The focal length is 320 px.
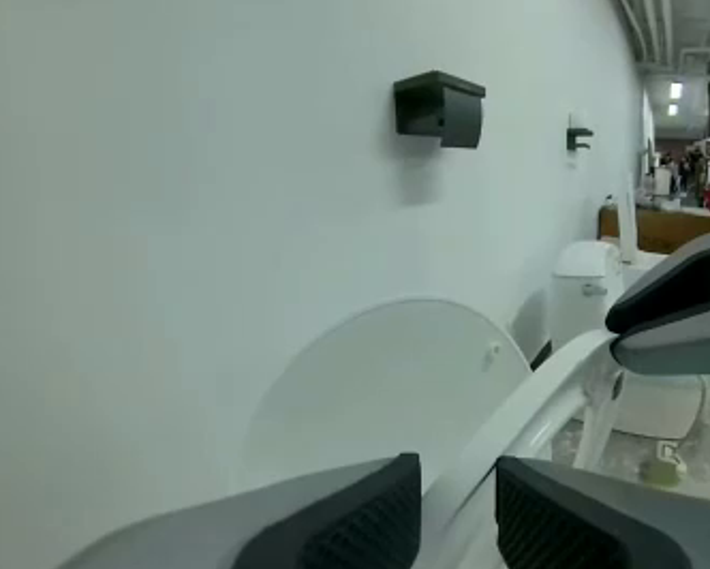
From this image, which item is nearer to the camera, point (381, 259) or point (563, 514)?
point (563, 514)

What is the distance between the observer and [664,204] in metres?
1.593

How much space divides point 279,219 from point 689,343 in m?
0.495

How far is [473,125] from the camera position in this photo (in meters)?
0.588

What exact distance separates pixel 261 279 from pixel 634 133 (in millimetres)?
4620

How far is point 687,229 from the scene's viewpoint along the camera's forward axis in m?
1.381

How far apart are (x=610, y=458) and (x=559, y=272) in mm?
690

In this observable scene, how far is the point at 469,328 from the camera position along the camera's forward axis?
0.296m

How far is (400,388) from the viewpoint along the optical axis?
26.3cm

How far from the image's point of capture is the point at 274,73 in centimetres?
44.4

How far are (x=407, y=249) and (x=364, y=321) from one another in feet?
1.495

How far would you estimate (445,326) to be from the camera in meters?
0.283

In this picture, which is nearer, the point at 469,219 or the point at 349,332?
the point at 349,332

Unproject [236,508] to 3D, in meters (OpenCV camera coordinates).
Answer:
(-0.032, 0.053, 0.071)

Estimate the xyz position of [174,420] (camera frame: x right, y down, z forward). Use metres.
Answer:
(-0.257, 0.180, 0.427)

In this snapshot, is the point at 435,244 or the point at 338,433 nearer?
the point at 338,433

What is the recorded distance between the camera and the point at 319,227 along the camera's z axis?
540 mm
